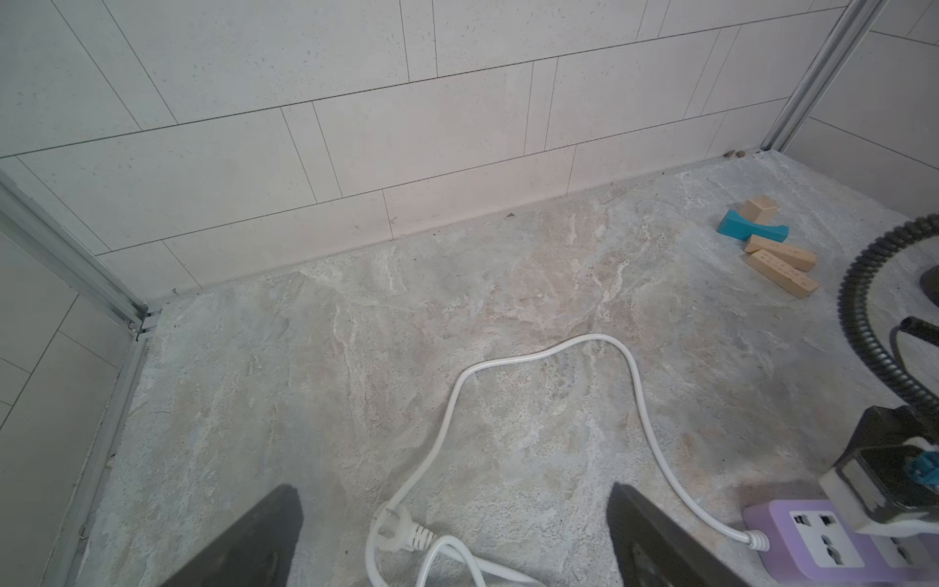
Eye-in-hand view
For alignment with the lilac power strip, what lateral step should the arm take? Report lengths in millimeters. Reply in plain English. The lateral move that lines the hand up with the lilac power strip is 279 mm to the right.
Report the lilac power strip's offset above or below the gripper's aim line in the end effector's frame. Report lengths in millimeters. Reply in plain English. In the gripper frame, the vertical correction needed to align with the lilac power strip is 181 mm down.
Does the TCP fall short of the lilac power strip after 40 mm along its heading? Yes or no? yes
